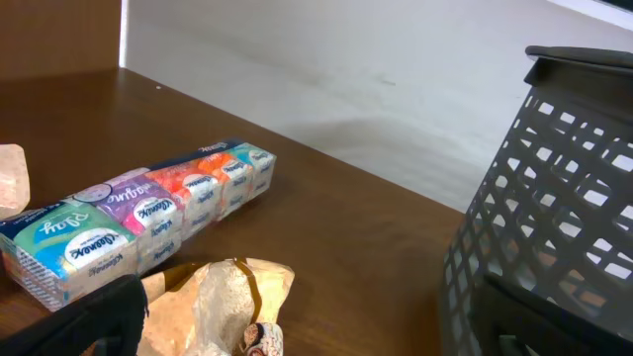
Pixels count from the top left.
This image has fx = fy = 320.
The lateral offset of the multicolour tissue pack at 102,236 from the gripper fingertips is 15 cm to the left.
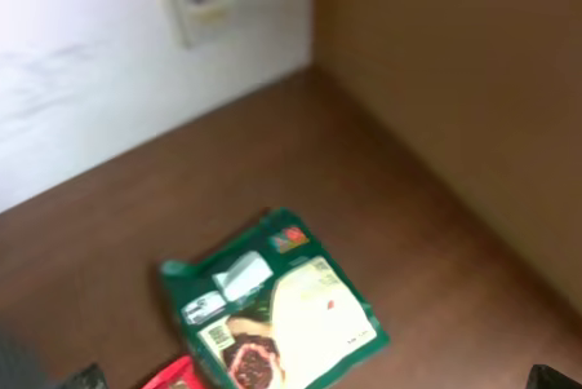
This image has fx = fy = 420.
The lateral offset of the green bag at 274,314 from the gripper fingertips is 5 cm to the left.
